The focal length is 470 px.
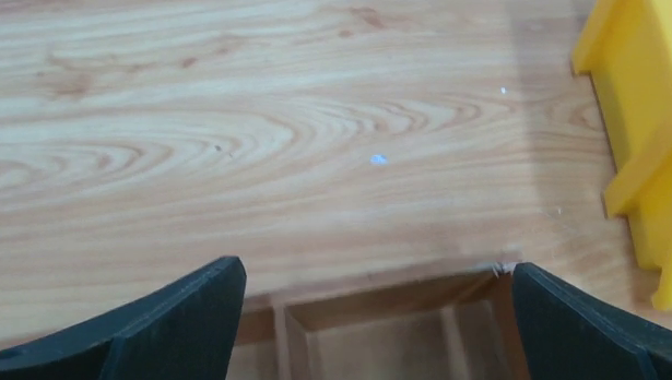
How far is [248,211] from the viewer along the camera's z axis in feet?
0.783

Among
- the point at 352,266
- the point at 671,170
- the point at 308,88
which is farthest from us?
the point at 308,88

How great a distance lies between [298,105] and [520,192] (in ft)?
0.422

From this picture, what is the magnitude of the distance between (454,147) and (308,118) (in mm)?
81

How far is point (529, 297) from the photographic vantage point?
0.126 meters

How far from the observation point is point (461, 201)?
0.743 feet

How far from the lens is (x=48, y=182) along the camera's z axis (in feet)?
0.862

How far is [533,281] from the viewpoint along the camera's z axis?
12.3cm

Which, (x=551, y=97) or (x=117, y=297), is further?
(x=551, y=97)

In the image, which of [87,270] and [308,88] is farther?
[308,88]

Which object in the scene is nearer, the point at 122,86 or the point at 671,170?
the point at 671,170

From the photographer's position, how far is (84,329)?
92 millimetres

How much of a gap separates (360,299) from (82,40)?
9.86 inches

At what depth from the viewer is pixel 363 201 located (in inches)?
9.19

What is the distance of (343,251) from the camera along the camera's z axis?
221 millimetres

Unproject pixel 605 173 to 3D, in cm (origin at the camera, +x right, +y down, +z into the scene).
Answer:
(13.4, -0.9, 22.4)

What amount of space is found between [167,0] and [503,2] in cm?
21.8

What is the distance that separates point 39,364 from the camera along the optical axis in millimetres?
68

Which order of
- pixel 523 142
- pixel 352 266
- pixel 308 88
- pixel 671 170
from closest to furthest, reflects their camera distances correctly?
pixel 671 170 < pixel 352 266 < pixel 523 142 < pixel 308 88

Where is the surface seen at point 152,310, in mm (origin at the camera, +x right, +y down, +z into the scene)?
(-38, 25, 100)

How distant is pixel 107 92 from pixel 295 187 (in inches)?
5.32

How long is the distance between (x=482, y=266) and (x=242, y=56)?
18.8 cm

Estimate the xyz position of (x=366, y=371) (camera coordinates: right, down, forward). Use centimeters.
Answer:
(1.3, 7.4, 18.9)
